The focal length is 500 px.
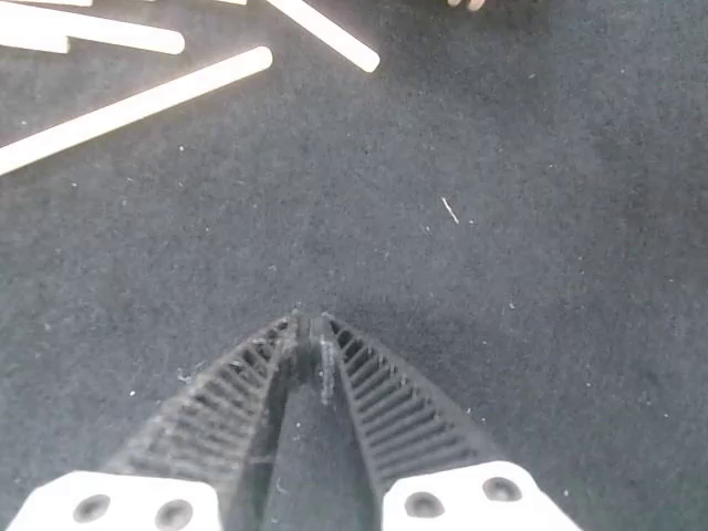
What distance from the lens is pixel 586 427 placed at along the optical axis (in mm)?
146

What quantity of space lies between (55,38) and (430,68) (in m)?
0.108

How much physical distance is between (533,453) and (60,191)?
0.152 metres

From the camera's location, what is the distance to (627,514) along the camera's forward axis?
0.474 feet

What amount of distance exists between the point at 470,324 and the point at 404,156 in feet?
0.174

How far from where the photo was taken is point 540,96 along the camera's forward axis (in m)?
0.154

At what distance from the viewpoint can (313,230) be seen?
14.4cm

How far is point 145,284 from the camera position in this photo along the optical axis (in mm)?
139

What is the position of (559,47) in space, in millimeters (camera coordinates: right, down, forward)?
(65, -66, 156)

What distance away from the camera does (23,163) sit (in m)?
0.139

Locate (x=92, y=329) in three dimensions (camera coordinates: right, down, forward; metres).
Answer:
(-0.070, 0.018, 0.137)

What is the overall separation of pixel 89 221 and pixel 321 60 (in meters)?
0.081

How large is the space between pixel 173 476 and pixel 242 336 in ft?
0.200

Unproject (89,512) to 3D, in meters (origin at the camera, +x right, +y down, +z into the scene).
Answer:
(-0.038, 0.037, 0.073)

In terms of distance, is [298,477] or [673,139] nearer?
[298,477]

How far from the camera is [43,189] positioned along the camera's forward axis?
140 mm

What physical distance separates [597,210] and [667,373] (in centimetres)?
5.2

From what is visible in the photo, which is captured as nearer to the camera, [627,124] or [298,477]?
[298,477]

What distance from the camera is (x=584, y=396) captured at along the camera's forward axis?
14.6cm

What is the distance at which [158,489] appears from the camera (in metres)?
0.075
